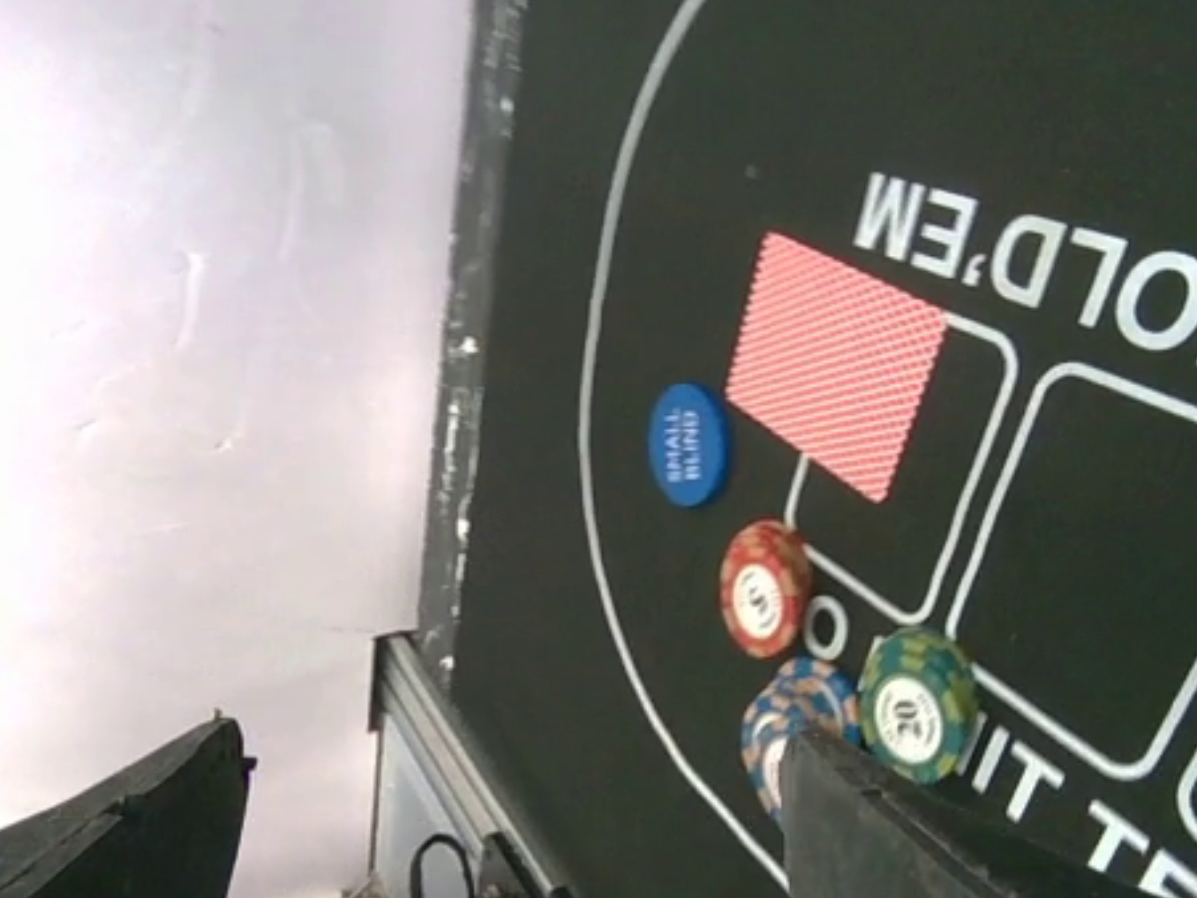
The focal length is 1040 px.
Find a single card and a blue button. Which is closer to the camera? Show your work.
Single card: pixel (835, 364), depth ≈ 34.5 cm
Blue button: pixel (689, 443), depth ≈ 41.6 cm
Depths: 34.5 < 41.6
Closer to the camera: single card
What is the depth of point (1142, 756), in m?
0.27
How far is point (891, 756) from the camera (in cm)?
32.7
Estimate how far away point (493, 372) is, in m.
0.58
